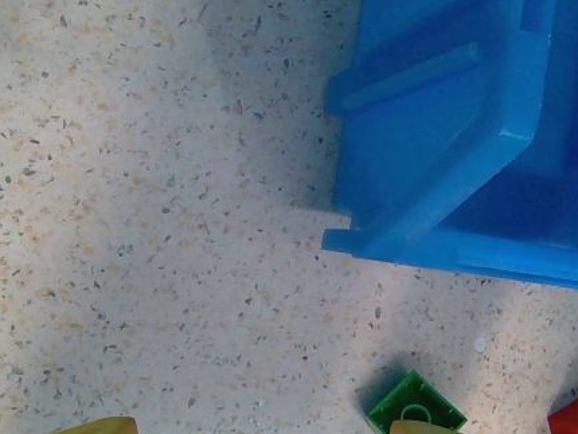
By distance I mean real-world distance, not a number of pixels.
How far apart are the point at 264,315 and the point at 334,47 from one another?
12.1 cm

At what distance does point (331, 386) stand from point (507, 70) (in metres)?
0.161

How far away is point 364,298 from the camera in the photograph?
0.244m

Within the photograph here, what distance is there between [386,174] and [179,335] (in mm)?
105

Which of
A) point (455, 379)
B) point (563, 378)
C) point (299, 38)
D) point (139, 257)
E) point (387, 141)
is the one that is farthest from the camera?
point (563, 378)

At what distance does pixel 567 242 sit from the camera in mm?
267

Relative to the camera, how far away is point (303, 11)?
0.231m

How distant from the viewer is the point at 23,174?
0.190m

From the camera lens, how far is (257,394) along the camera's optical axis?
225 millimetres

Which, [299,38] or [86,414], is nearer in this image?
[86,414]

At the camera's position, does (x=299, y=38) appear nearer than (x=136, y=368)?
No

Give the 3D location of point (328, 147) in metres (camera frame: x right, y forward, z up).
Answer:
(0.017, 0.236, 0.031)

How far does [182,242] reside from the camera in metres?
0.212

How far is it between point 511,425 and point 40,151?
0.873ft

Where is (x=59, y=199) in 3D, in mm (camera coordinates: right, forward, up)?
(-88, 195, 7)

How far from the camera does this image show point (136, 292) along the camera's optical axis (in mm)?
206

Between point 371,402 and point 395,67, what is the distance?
154 mm

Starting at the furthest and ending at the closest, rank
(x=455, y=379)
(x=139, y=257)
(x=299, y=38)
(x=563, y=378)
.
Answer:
1. (x=563, y=378)
2. (x=455, y=379)
3. (x=299, y=38)
4. (x=139, y=257)

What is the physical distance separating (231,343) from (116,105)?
10.8 centimetres

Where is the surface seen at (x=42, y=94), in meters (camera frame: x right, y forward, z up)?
(-0.092, 0.193, 0.046)

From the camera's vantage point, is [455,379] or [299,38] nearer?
[299,38]

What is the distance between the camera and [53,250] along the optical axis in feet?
0.637

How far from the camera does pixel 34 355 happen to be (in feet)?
0.628
